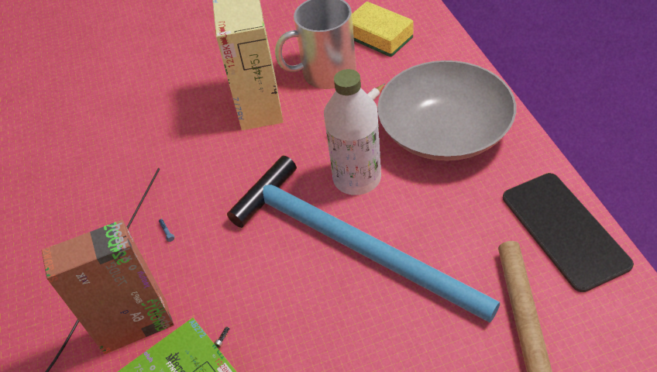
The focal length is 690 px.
[request] Can you tell if the box at column 247, row 62 is closer to the camera than point column 494, row 58?
[reply] yes
[request] From this vantage point, how far off is the phone at column 567, row 232 in centimeters? Just the number.
[reply] 80.9
[request] please estimate depth for the bottle at column 352, row 136
I need it in centimeters. Just the number.
[reply] 80.3
